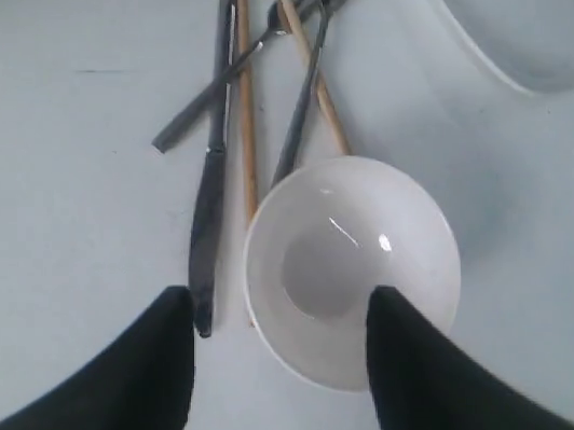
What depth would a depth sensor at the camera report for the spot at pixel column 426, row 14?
~36.1 cm
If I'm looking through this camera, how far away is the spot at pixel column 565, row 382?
~32.4 cm
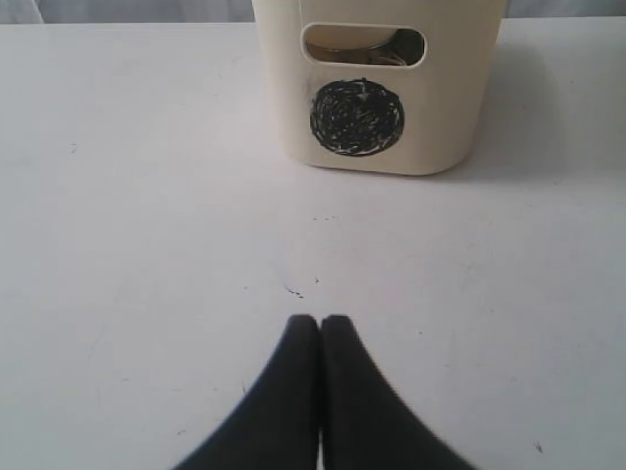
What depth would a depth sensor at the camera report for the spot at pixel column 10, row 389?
~29.5 cm
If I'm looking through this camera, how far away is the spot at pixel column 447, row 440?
~26.4 cm
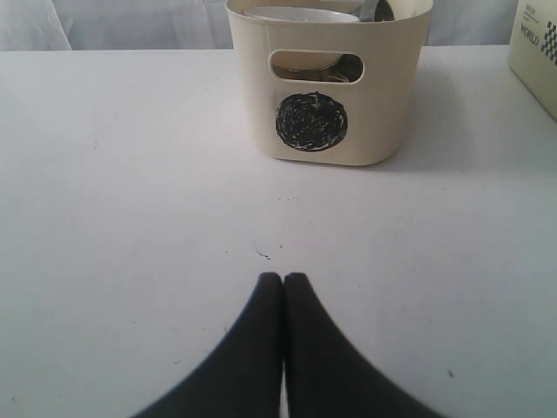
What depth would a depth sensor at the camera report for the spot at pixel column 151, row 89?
~58.7 cm
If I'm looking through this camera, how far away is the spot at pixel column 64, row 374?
~26.5 cm
